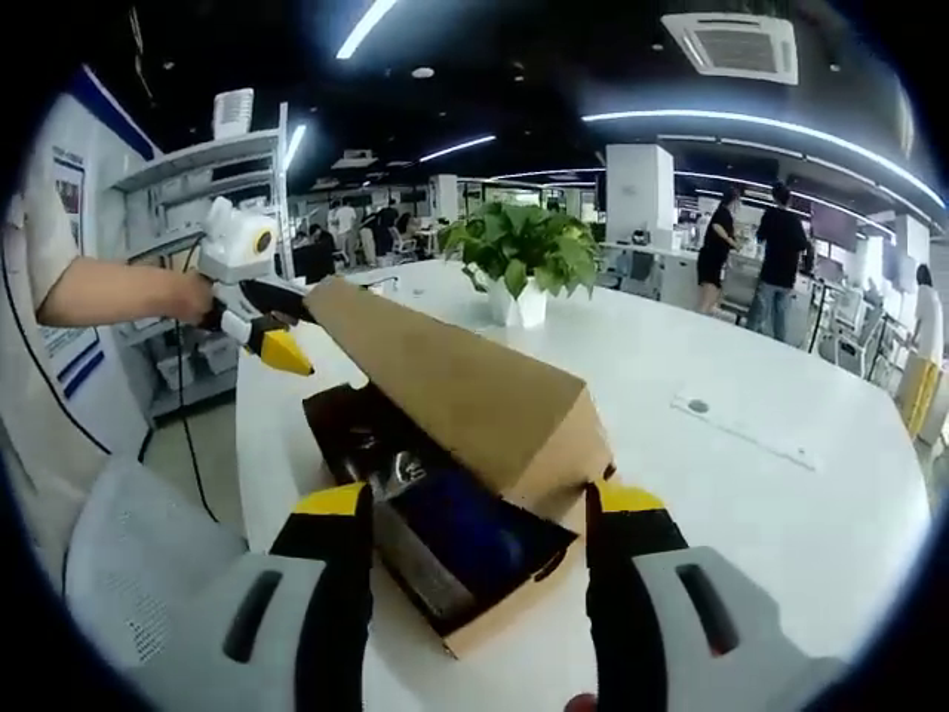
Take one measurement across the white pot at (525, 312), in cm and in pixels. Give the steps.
Actual size ≈ 13.6 cm
Edges: (490, 302), (546, 302)
Apparent size = 546 - 490 = 56 px
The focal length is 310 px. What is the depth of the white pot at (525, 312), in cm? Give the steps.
Distance from the camera = focal length * actual size / apparent size = 310 * 13.6 / 56 = 75.3 cm
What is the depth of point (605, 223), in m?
4.989
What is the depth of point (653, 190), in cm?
413.9
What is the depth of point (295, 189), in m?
5.194
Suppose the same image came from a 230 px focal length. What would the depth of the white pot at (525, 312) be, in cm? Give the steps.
Distance from the camera = focal length * actual size / apparent size = 230 * 13.6 / 56 = 55.9 cm
